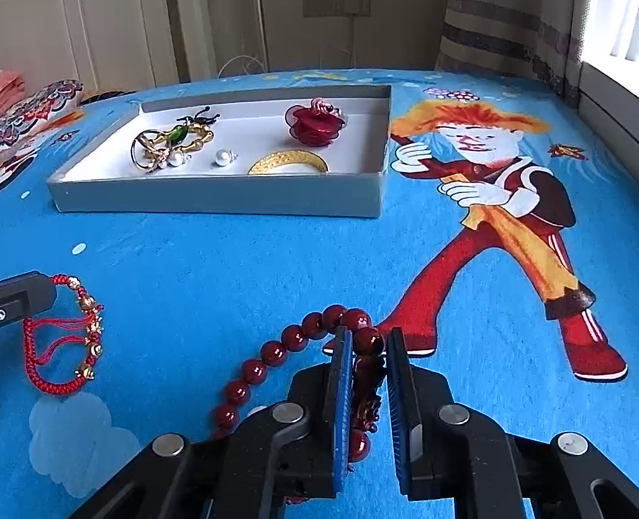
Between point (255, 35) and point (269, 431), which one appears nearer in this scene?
point (269, 431)

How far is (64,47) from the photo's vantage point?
3.012 feet

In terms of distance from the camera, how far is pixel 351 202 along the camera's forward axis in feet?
0.759

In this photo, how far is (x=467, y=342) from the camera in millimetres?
167

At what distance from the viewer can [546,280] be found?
0.186 metres

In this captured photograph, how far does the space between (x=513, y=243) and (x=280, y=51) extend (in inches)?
36.74

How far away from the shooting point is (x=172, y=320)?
0.643 ft

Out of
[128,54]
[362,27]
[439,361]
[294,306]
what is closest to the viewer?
[439,361]

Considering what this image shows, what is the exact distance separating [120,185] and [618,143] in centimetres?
44.3

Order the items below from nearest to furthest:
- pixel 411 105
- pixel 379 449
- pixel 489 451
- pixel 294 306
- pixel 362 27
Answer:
pixel 489 451 → pixel 379 449 → pixel 294 306 → pixel 411 105 → pixel 362 27

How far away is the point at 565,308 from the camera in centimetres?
17.1

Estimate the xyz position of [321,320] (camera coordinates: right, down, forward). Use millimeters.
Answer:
(1, 23, 143)

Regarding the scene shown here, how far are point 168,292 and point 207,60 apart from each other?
3.020 ft

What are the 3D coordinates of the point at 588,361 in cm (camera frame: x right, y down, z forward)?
(12.7, 5.1, 14.6)

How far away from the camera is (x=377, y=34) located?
0.856 m

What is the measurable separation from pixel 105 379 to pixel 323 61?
96.6cm

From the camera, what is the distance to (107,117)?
0.453 meters

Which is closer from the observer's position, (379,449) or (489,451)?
(489,451)

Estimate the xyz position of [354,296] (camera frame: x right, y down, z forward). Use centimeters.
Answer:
(1.8, 1.9, 19.6)

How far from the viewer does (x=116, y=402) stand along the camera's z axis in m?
0.161

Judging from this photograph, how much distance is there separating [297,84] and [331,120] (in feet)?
0.623

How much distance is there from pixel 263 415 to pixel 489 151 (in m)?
0.293

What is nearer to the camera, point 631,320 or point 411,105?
point 631,320
